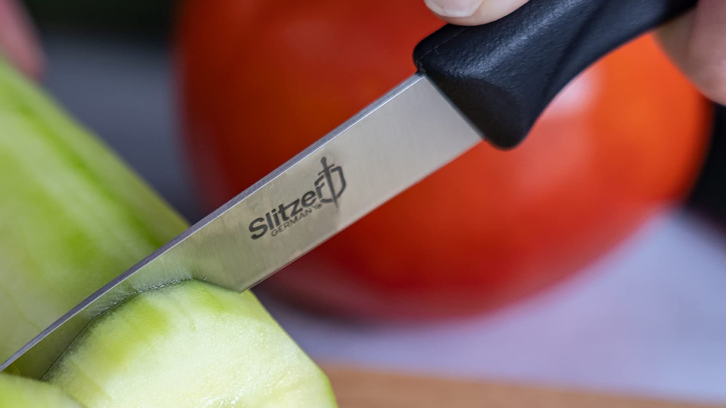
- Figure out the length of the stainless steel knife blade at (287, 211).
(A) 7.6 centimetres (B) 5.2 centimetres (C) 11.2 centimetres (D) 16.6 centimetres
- A
